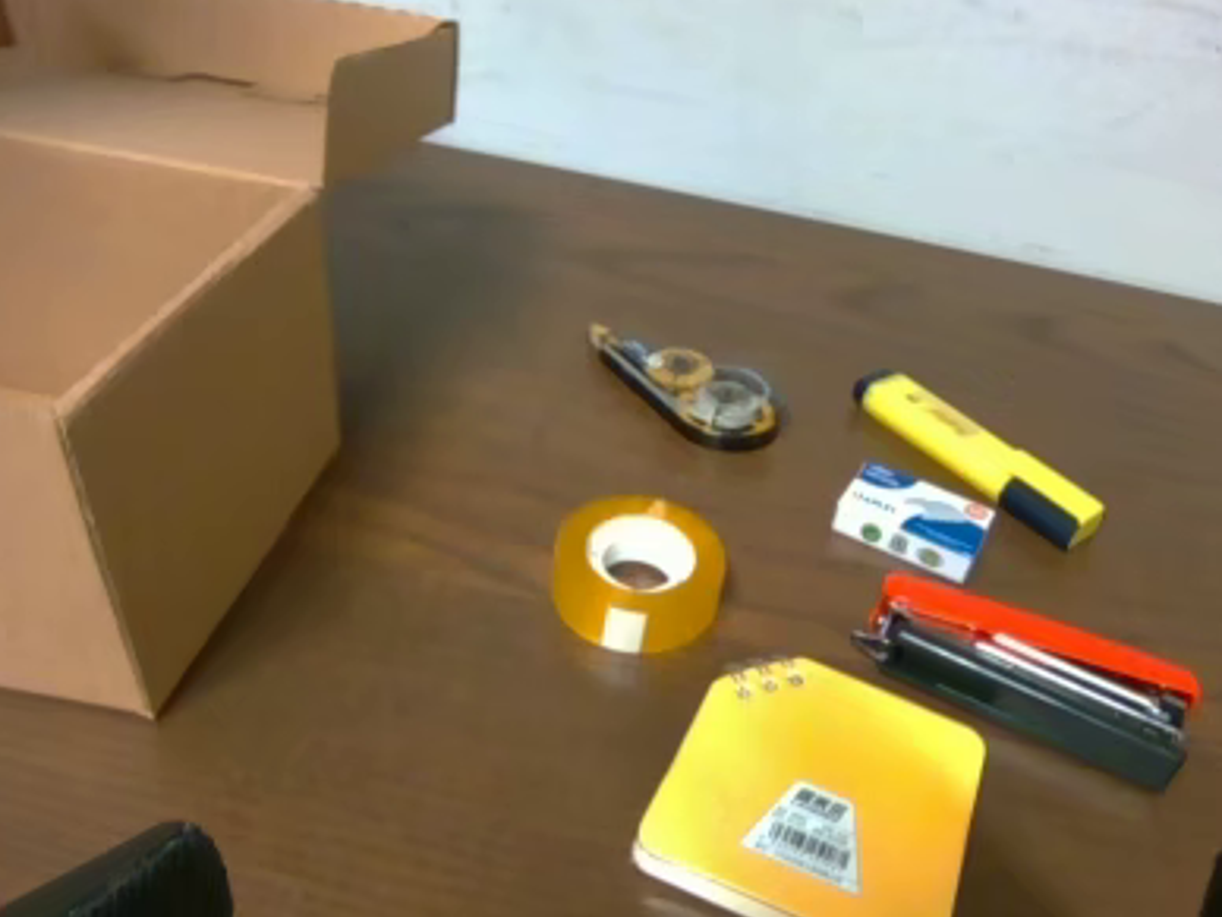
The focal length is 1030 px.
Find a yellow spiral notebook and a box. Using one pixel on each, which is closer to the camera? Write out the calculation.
Yellow spiral notebook: pixel (807, 827), depth ~ 26.5 cm
Box: pixel (911, 518), depth ~ 36.7 cm
Comparison: 26.5 < 36.7
Closer to the camera: yellow spiral notebook
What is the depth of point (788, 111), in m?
0.562
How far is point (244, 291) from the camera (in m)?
0.282
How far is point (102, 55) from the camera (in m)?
0.425
